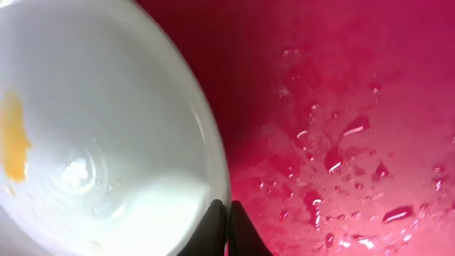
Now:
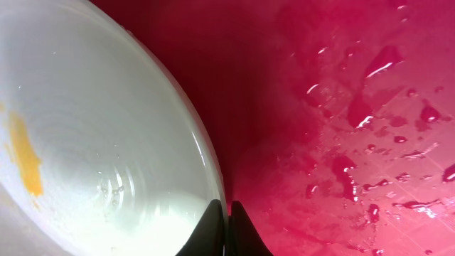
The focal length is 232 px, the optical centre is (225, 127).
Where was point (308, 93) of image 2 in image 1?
[297, 137]
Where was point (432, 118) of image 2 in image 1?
[383, 174]
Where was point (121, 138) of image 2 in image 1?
[122, 141]
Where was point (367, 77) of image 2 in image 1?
[344, 134]
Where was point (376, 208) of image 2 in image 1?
[332, 236]
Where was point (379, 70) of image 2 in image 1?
[354, 131]
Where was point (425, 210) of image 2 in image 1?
[366, 242]
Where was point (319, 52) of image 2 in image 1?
[313, 108]
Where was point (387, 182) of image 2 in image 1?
[344, 216]
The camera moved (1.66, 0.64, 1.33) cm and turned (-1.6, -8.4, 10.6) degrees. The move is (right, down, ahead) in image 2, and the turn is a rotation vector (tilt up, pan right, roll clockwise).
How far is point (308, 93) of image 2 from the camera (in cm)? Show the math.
Same point in image 1: (297, 137)
Lens distortion: small
Without the rotation = (297, 137) rotated by (1.6, 8.4, -10.6) degrees = (336, 113)
Parallax in x = 336 - 308 = 28 px
Pixels from centre = 336 - 225 = 111 px
Depth = (focal length × move right - pixels from centre × move ahead) / parallax = (232 × 1.66 - 111 × 1.33) / 28 = (385.12 - 147.63) / 28 = 237.49 / 28 = 8.5 cm
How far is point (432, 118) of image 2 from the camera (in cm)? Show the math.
Same point in image 1: (383, 174)
Lens distortion: small
Without the rotation = (383, 174) rotated by (1.6, 8.4, -10.6) degrees = (444, 136)
Parallax in y = 136 - 118 = 18 px
Pixels from centre = 136 - 127 = 9 px
Depth = (focal length × move down - pixels from centre × move ahead) / parallax = (232 × 0.64 - 9 × 1.33) / 18 = (148.48 - 11.97) / 18 = 136.51 / 18 = 7.6 cm
